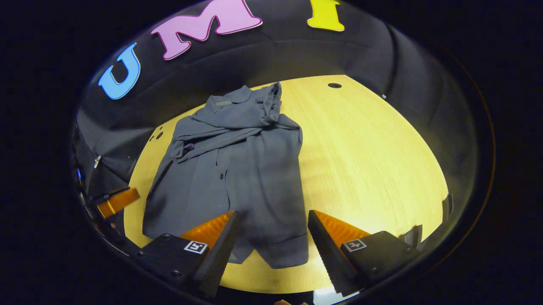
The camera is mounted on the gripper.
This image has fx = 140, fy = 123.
Determine the distance from the surface at x=175, y=70 to the surface at x=170, y=196. Tell me briefly.
~500 millimeters
What distance separates the surface at x=274, y=91 from the camera? Tell me briefly.
323 millimeters from the camera.
closest to cam between the surface at x=175, y=70 and the surface at x=170, y=196? Tell me briefly.
Going with the surface at x=170, y=196.
